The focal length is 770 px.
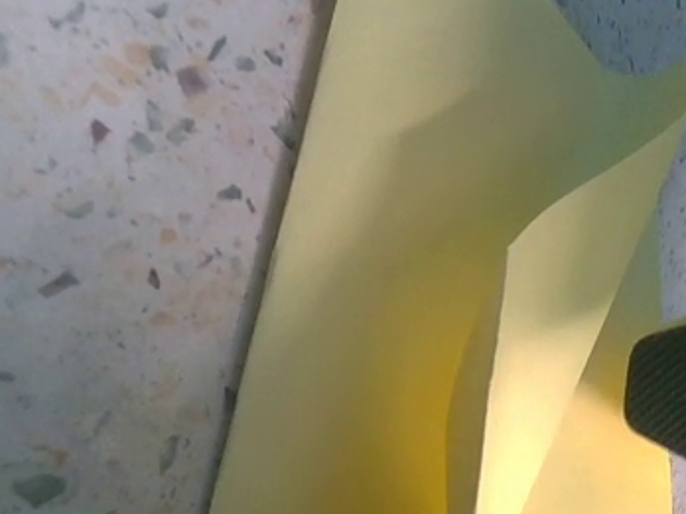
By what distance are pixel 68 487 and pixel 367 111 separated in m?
0.055

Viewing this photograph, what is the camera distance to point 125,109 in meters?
0.075

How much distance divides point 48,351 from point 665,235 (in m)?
0.149

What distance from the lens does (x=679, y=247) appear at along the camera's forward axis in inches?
7.22

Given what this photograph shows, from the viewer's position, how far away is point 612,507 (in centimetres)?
15.0

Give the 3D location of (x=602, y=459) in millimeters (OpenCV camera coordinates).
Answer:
(52, 40, 146)

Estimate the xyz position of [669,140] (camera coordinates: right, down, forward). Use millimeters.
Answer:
(75, -27, 172)

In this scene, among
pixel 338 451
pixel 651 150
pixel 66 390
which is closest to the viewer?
pixel 66 390

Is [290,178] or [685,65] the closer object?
[290,178]

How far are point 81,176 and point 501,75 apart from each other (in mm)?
70

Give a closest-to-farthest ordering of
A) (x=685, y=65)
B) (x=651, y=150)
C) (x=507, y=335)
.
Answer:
(x=507, y=335) → (x=651, y=150) → (x=685, y=65)

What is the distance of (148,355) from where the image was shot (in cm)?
7.6

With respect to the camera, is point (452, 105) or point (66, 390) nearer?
point (66, 390)

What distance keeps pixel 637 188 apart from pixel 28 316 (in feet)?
0.418

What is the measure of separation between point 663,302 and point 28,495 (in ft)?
0.490

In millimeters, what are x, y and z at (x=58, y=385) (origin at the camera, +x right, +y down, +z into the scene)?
(-25, 11, 70)

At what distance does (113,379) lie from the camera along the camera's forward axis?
73mm

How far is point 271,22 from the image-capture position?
0.287ft

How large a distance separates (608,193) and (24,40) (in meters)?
0.111

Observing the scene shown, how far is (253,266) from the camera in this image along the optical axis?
8.5cm

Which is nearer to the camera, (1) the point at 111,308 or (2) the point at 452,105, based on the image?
(1) the point at 111,308

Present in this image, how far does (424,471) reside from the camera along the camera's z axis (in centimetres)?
10.5

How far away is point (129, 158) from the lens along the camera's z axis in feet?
0.246
